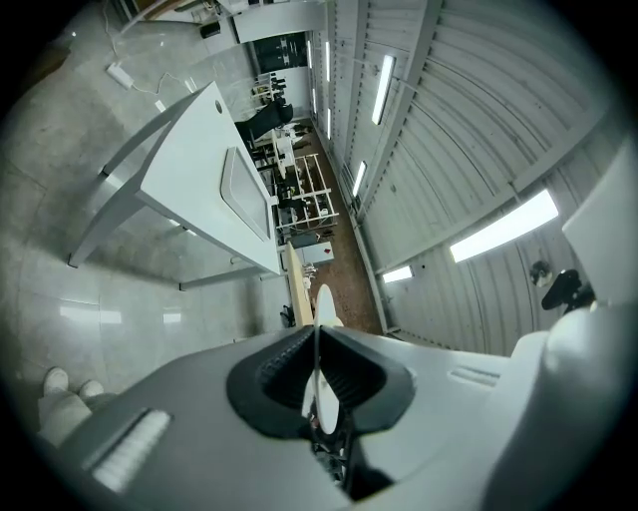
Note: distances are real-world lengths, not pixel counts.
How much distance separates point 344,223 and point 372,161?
1.67 m

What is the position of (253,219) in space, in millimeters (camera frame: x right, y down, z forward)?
(-203, -112, 448)

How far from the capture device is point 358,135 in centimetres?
265.5

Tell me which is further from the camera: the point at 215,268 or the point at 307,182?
the point at 307,182

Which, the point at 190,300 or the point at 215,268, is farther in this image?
the point at 215,268

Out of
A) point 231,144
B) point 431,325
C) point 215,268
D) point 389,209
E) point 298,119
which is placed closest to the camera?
point 231,144

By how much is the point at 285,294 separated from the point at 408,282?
2.29 metres

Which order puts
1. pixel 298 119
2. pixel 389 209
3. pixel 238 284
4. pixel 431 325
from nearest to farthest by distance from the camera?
1. pixel 238 284
2. pixel 431 325
3. pixel 389 209
4. pixel 298 119

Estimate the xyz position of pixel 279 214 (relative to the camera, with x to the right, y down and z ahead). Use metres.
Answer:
(-0.911, -0.961, 3.438)

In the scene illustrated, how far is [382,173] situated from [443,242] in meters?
1.57

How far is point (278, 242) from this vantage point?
3.37m

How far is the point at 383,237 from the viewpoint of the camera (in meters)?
2.89

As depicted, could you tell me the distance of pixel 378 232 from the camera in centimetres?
307.3

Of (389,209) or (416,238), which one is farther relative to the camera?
(389,209)

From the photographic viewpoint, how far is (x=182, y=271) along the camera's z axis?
686 millimetres

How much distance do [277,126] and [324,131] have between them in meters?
3.04

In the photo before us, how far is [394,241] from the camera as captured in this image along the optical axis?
2.53 meters

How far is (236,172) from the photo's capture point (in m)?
0.36

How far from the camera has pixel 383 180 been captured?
2345 mm

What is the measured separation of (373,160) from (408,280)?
6.861ft

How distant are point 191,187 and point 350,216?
12.098ft

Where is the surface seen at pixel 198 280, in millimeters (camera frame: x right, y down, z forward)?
(-607, 135, 645)

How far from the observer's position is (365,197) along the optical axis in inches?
113.49
